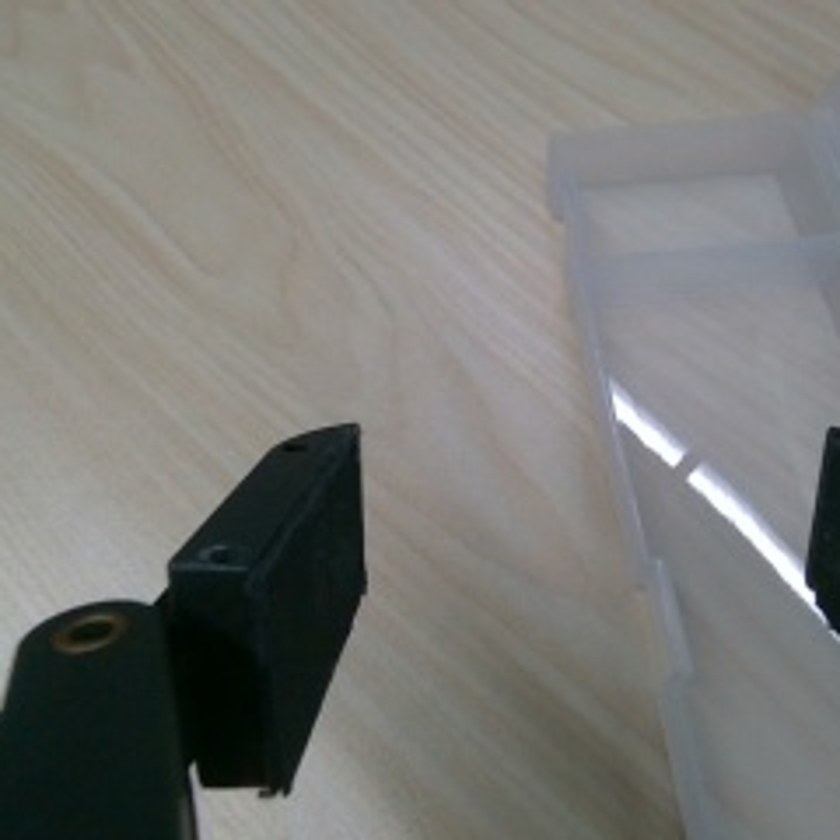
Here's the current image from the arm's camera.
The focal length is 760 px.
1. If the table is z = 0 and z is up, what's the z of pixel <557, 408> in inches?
0
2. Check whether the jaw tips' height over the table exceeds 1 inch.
Yep
